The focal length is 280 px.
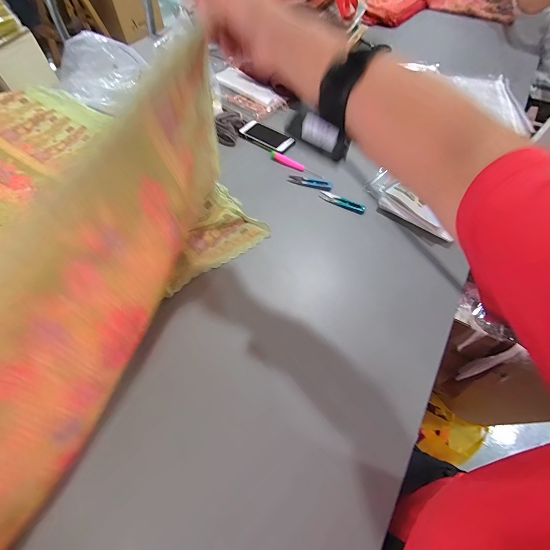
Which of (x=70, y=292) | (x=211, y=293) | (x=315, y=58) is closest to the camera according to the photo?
(x=315, y=58)

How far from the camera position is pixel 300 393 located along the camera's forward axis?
1.398 ft

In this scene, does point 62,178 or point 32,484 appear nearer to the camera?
point 62,178

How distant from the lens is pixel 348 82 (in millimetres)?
268

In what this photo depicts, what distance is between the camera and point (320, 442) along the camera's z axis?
0.411m

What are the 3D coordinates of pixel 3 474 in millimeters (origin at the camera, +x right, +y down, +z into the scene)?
(-279, 205, 292)

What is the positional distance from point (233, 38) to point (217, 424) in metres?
0.551

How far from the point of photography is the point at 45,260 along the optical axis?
0.279 meters

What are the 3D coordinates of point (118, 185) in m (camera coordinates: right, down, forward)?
(-0.173, -0.098, 0.313)

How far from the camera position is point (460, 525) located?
224mm

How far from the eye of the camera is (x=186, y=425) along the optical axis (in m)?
0.468

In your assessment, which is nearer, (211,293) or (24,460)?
(24,460)

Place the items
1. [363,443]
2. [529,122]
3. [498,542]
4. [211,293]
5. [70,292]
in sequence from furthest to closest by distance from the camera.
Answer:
[529,122] → [211,293] → [363,443] → [70,292] → [498,542]

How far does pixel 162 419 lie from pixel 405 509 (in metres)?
0.375

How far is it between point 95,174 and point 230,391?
393 millimetres

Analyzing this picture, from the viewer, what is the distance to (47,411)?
0.313 meters

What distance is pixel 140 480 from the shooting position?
40.4 centimetres

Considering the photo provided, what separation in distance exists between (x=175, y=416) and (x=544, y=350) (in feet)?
1.571

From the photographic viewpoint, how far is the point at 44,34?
1.698 m

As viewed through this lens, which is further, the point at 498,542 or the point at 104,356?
the point at 104,356

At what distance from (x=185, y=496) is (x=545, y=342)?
473 millimetres

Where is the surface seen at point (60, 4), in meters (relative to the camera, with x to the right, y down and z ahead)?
(-1.418, -1.794, 1.885)

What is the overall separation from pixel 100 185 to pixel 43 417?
0.853 feet
